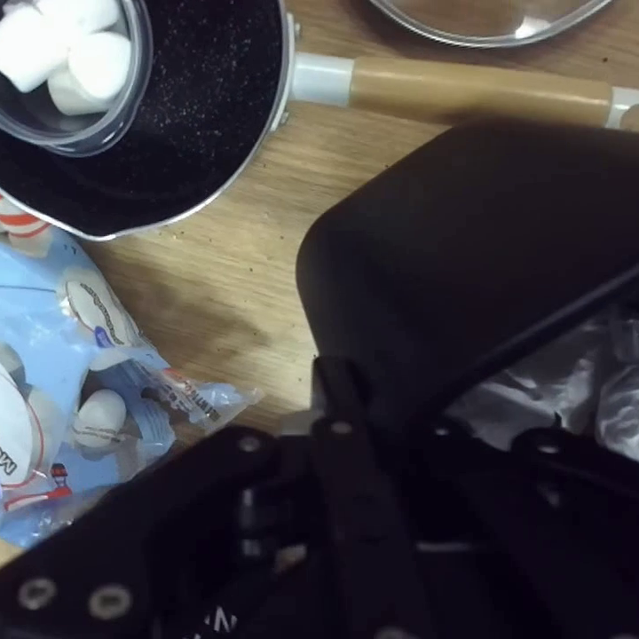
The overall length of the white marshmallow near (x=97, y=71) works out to 5 cm.
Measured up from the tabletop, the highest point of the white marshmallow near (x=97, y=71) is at 7 cm.
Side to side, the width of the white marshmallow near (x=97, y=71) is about 3 cm.
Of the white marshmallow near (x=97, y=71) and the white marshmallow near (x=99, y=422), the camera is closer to the white marshmallow near (x=97, y=71).
